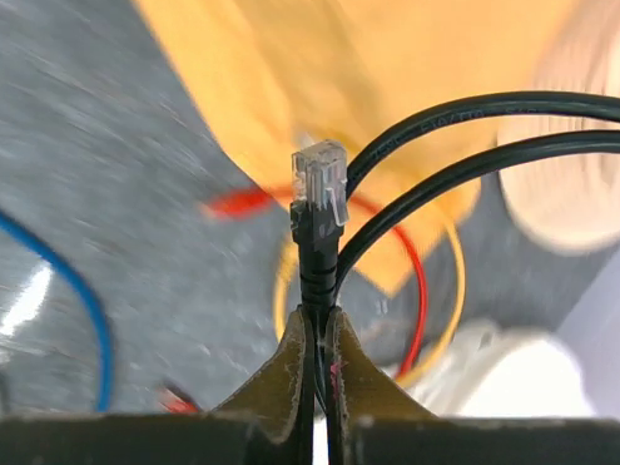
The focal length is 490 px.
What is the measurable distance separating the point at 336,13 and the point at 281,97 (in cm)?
6.9

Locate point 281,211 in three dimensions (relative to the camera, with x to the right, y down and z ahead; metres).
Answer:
(-0.018, -0.013, 0.315)

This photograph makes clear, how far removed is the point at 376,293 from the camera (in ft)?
1.179

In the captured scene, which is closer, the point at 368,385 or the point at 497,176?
the point at 368,385

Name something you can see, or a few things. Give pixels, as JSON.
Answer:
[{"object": "black cable", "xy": [519, 107]}]

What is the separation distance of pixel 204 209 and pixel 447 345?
0.738 feet

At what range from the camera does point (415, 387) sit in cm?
38.1

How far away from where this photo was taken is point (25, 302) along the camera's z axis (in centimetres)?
27.3

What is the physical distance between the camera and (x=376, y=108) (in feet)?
0.813

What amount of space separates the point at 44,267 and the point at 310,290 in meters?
0.206

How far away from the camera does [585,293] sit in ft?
1.486

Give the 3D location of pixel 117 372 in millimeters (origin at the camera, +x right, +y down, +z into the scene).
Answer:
(-119, 87, 303)

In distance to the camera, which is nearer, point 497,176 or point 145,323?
point 145,323

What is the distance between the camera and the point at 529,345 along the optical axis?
369 millimetres

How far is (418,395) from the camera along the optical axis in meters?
0.377

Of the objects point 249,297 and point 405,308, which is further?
point 405,308

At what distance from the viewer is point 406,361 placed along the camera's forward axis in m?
0.387

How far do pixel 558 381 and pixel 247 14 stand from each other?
1.146 ft
